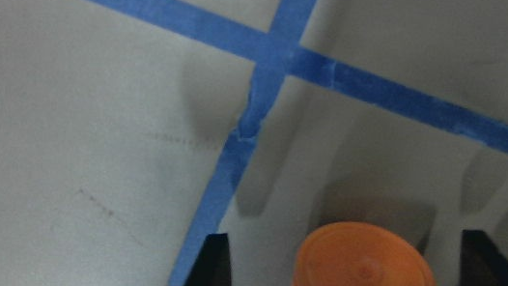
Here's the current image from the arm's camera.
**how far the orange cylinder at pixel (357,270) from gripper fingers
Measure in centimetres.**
Right now, the orange cylinder at pixel (357,270) is 1.6 centimetres from the gripper tips.

